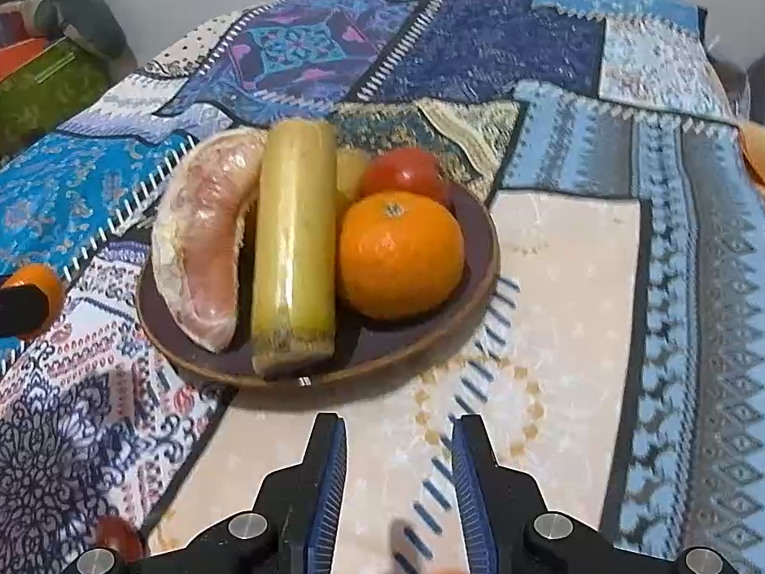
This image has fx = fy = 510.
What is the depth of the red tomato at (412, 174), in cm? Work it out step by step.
Actual span: about 4.2 cm
Endpoints: (365, 172), (443, 176)
Span in the image = sqrt((443 - 365)^2 + (176 - 172)^2) = 78 px
Depth = focal length * actual span / span in the image = 510 * 4.2 / 78 = 27.5 cm
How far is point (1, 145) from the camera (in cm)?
112.8
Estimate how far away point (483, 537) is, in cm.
7.3
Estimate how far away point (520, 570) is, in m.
0.07
